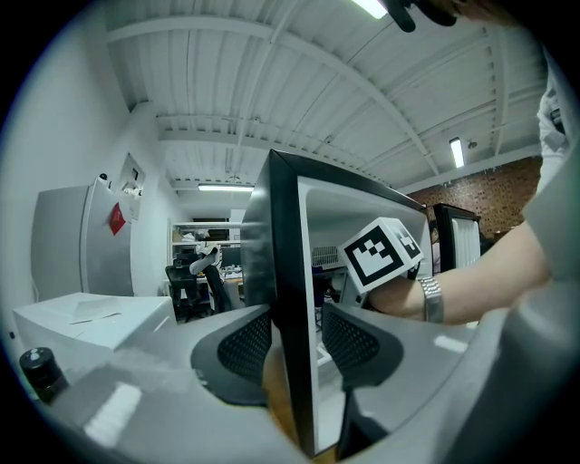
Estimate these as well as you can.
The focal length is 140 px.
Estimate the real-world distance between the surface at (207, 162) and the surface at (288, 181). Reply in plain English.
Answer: The distance is about 3.17 meters.
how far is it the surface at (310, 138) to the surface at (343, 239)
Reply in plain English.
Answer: It's about 2.30 meters.
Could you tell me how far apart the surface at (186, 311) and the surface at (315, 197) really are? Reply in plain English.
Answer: Roughly 2.95 meters in a straight line.
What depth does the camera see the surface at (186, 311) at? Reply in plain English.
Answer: I'd say 1.87 meters.
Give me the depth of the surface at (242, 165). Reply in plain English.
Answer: About 2.56 meters.
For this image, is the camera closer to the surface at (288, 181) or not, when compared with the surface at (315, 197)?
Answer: yes
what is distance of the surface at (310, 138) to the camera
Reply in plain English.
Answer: That's 2.00 meters.
